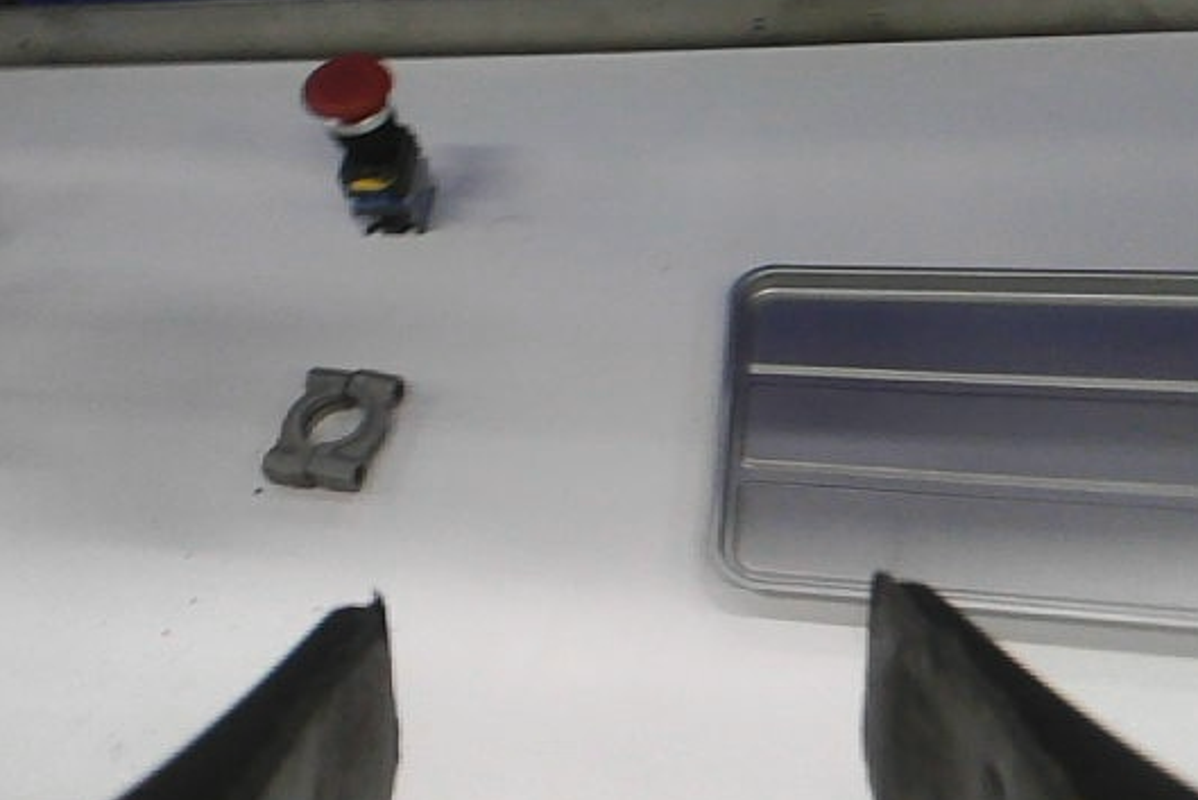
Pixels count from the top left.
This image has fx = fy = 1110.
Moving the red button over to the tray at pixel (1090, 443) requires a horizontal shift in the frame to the right.
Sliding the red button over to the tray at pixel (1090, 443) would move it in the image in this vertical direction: down.
